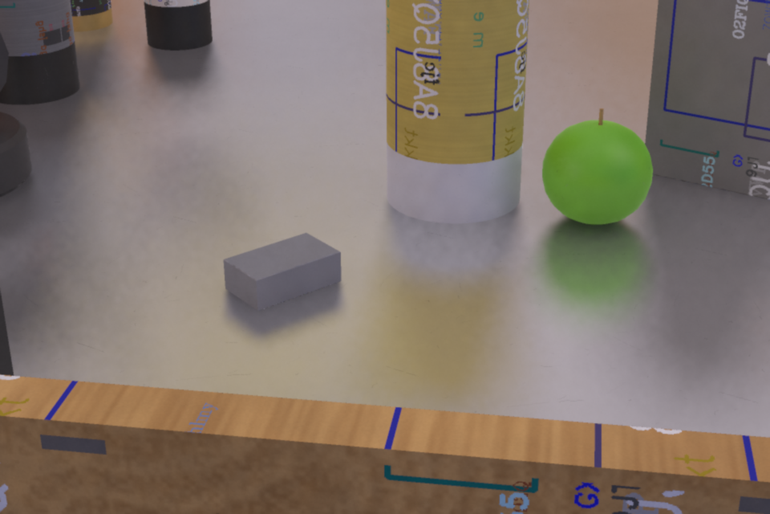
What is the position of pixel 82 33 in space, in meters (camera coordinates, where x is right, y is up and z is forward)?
(-0.288, 0.213, 1.177)

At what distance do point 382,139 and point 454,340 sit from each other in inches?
11.87

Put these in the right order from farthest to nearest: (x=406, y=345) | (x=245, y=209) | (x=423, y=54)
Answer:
(x=245, y=209) → (x=423, y=54) → (x=406, y=345)

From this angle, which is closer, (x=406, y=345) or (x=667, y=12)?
(x=406, y=345)

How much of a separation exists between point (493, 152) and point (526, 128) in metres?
0.177

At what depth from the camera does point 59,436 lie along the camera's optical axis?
13.12 inches

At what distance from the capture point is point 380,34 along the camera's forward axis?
116.7 centimetres

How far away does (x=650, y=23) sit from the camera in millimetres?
1199

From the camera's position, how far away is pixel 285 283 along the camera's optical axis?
0.680 m

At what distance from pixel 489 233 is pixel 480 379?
17.3 centimetres

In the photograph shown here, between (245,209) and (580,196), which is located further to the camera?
(245,209)

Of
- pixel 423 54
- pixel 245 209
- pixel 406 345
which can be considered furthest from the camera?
pixel 245 209

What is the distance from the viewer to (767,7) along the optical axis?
763 mm

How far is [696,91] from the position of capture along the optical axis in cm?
80.9

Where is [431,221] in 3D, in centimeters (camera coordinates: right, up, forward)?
(2.9, 2.3, 78.1)

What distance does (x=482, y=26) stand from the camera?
725 millimetres

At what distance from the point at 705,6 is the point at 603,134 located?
11.7 cm

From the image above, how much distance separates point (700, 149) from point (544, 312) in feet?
0.722

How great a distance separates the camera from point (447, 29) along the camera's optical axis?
2.377 ft

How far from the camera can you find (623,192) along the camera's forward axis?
2.436ft

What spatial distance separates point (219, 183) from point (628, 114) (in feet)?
1.088

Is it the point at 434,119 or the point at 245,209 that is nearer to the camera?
the point at 434,119

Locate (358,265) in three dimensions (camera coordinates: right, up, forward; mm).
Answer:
(-15, -5, 725)
